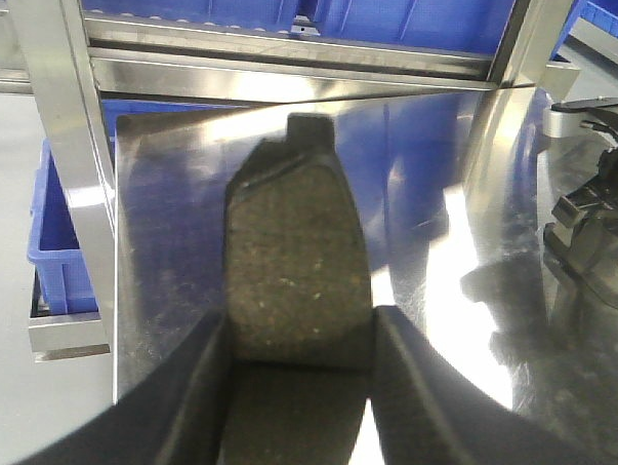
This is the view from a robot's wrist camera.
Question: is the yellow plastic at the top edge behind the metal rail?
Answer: it's behind the rail, but it's blue, not yellow

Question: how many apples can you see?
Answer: none

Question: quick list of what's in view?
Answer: shiny metal worktop, metal rails, blue plastic items, dark gripper parts

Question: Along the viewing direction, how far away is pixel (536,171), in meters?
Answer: 0.594m.

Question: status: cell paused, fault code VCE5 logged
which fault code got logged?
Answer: VCE5

